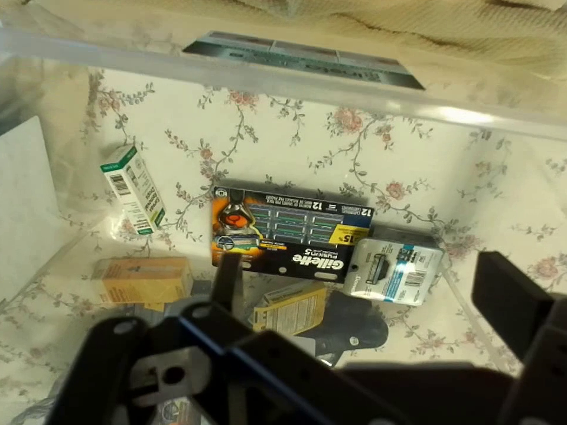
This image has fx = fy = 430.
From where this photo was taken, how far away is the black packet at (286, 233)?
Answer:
That's 545 mm.
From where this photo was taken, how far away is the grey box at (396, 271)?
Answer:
That's 552 mm.
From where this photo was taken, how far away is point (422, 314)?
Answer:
That's 630 mm.
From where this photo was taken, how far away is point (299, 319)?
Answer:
That's 593 mm.
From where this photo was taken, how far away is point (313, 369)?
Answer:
That's 86 mm.
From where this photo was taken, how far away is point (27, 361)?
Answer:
That's 689 mm.
